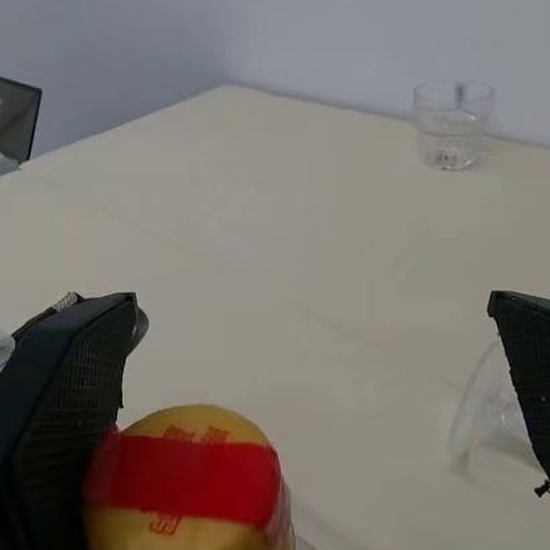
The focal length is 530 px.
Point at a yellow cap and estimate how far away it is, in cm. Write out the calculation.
Position in the image: (189, 477)
Opposite edges: (84, 491), (286, 491)
Apparent size = 286 - 84 = 202 px
True size ≈ 3.1 cm
Depth = focal length * true size / apparent size = 530 * 3.1 / 202 = 8.1 cm
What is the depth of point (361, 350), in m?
0.37
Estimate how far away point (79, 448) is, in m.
0.07
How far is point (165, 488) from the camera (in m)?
0.07
